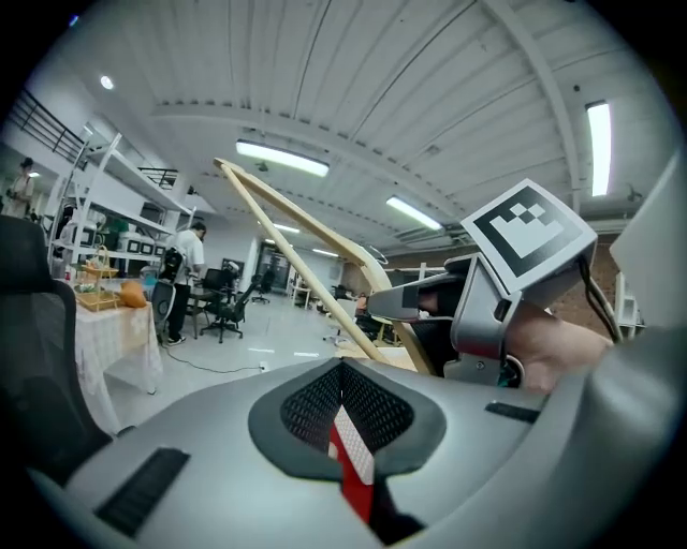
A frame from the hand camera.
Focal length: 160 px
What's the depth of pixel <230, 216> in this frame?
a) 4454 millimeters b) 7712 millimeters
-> a) 4454 millimeters
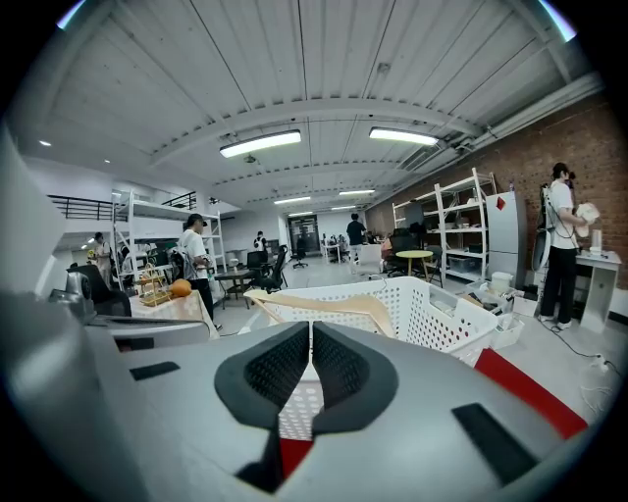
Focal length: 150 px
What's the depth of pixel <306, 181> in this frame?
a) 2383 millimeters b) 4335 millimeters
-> b) 4335 millimeters
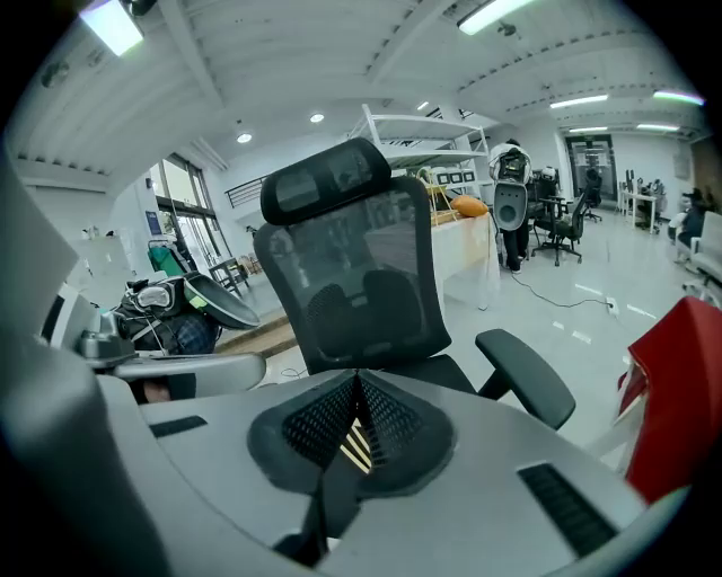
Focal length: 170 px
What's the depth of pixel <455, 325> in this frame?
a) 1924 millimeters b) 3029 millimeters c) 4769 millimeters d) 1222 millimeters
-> d) 1222 millimeters
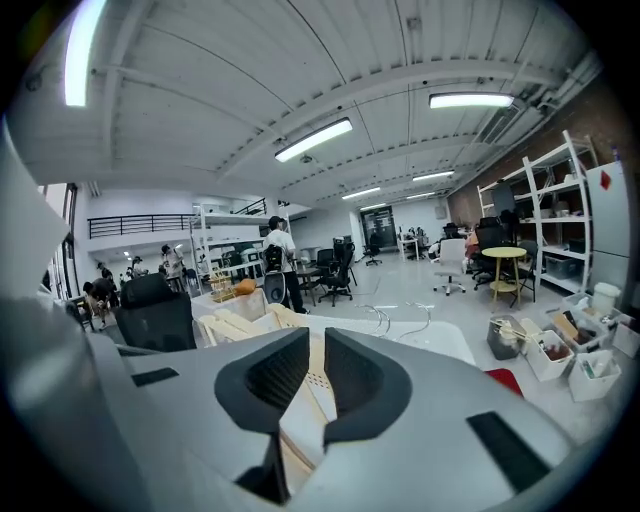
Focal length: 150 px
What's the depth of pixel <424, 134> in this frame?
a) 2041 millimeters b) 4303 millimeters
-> a) 2041 millimeters
